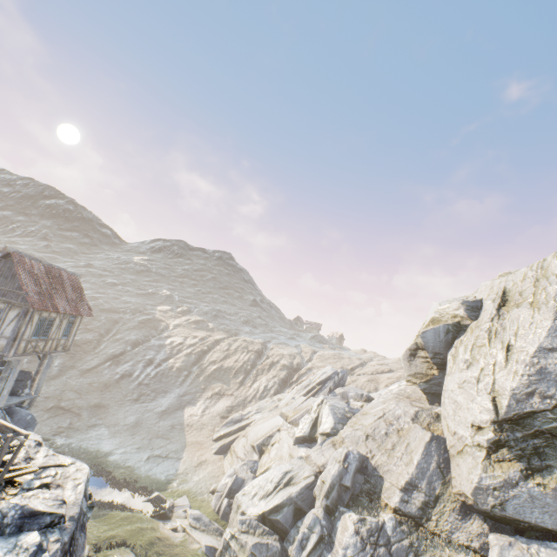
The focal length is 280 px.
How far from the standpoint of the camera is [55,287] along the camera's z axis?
64.8ft

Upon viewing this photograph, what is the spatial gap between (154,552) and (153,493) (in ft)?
26.6

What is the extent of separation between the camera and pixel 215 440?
3155 cm

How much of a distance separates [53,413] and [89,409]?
11.2 feet

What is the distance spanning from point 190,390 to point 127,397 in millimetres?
8144

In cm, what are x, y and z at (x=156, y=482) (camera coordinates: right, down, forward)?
(-1057, 1764, 2408)

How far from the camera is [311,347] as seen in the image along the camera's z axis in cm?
6638

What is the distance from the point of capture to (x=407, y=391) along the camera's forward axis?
25.2m

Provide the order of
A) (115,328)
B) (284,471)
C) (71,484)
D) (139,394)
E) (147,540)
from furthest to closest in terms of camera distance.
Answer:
(115,328) → (139,394) → (284,471) → (147,540) → (71,484)

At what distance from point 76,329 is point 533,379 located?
97.5ft

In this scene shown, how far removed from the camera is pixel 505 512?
41.1 feet

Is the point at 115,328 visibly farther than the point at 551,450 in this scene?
Yes

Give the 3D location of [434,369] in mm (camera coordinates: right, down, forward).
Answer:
(13366, 7781, 23828)

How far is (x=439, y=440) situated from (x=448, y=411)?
2010mm

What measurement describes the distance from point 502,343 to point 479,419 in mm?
4394

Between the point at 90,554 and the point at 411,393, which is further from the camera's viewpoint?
the point at 411,393

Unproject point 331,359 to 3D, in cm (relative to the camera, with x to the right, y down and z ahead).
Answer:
(1088, 1682, 5756)

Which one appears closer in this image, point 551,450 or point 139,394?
point 551,450

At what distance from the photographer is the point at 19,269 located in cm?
1673

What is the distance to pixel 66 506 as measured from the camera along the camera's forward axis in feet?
17.9

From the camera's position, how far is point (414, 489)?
16203mm

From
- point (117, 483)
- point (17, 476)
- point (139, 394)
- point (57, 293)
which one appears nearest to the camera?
point (17, 476)

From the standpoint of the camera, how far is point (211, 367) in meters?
46.8
